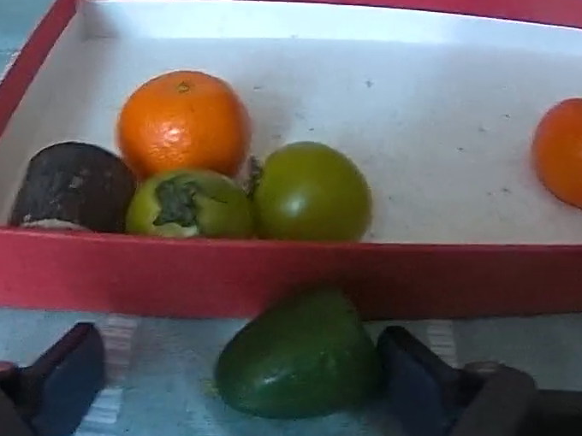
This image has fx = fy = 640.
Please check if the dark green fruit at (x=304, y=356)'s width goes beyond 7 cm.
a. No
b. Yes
a
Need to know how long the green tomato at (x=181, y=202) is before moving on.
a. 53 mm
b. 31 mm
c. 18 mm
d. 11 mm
b
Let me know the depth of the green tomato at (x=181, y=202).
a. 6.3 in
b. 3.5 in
a
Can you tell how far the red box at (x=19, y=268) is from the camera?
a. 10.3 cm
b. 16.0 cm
b
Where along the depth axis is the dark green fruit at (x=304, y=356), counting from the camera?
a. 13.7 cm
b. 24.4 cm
a
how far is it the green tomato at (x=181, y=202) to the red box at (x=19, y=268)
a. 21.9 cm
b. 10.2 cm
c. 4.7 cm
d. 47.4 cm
c
